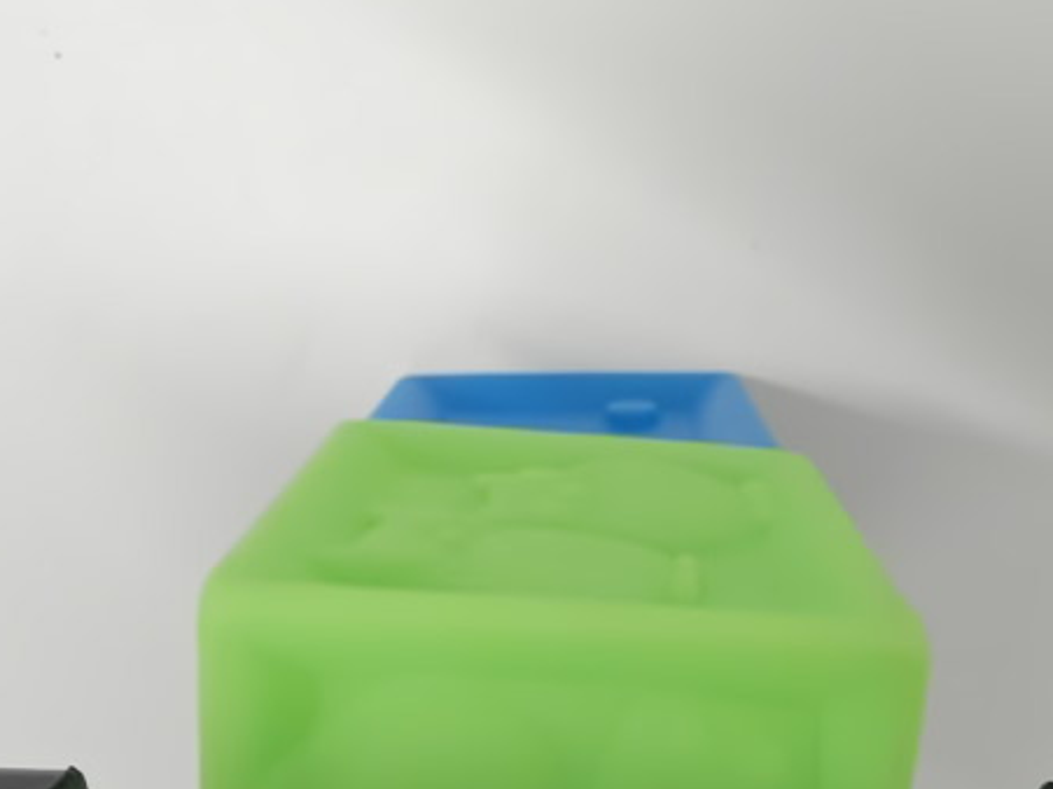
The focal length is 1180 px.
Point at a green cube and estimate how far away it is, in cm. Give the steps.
Pixel: (559, 703)
Opposite edges: (204, 737), (916, 737)
Apparent size = 916 - 204 = 712 px
Real size: about 5.4 cm
Distance from the camera = focal length * real size / apparent size = 1180 * 5.4 / 712 = 8.9 cm
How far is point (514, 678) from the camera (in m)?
0.089
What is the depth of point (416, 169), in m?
0.180
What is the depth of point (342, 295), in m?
0.185
